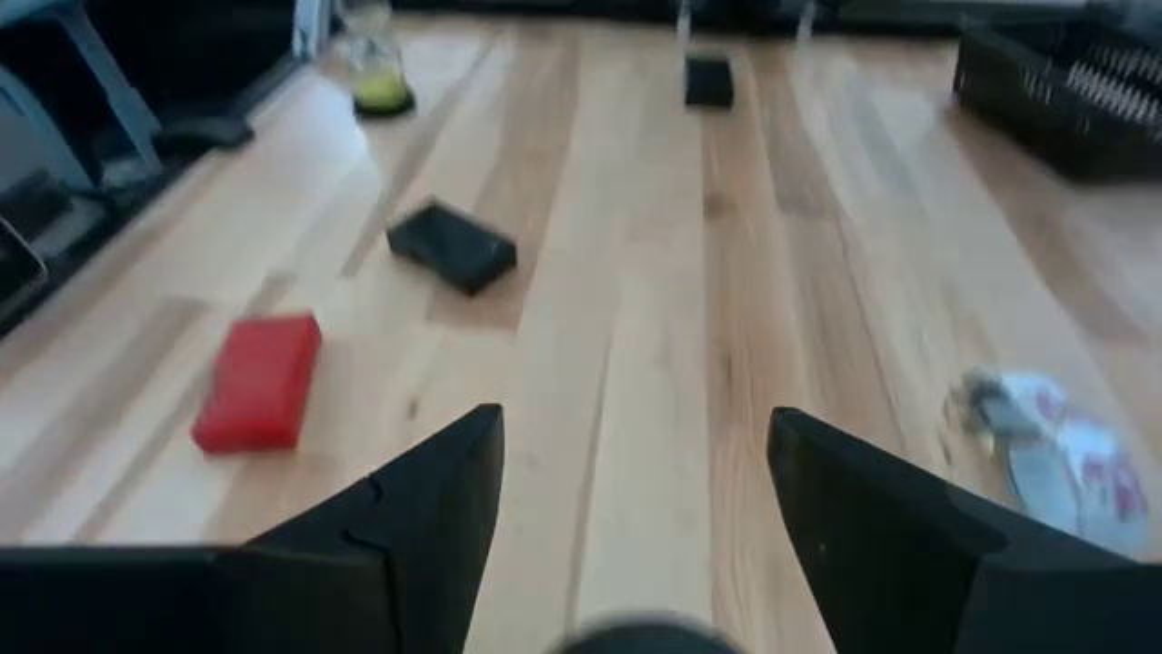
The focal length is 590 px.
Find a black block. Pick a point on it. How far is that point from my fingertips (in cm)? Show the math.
Where the fingertips would meet: pixel (641, 434), depth ~ 10.9 cm
Black block: pixel (709, 69), depth ~ 44.8 cm
Forward = object depth - fingertip depth = 44.8 - 10.9 = 33.9 cm
Right of the fingertips ~ 8.5 cm
Down from the fingertips ~ -22.0 cm
Distance = sqrt(forward**2 + right**2 + down**2) = sqrt(33.9**2 + 8.5**2 + (-22.0)**2) = 41.3 cm
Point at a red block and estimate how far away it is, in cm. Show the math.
Pixel: (256, 402)
Edges: (212, 372), (306, 394)
Size in the image = sqrt((306 - 212)**2 + (394 - 372)**2) = 97 px
True size ~ 3.9 cm
Depth = focal length * true size / size in the image = 590 * 3.9 / 97 = 23.7 cm
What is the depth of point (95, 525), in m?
0.207
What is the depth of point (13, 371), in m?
0.255
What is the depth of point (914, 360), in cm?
26.5
